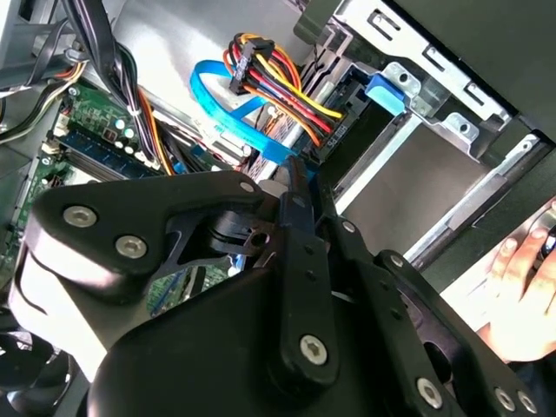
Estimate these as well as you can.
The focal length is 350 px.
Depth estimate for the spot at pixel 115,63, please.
About 20.5cm from the camera.
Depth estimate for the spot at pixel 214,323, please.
About 7.1cm from the camera.
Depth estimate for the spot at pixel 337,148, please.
About 15.8cm from the camera.
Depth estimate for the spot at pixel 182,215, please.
About 9.2cm from the camera.
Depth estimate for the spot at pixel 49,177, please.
About 30.5cm from the camera.
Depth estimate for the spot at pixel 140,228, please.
About 7.8cm from the camera.
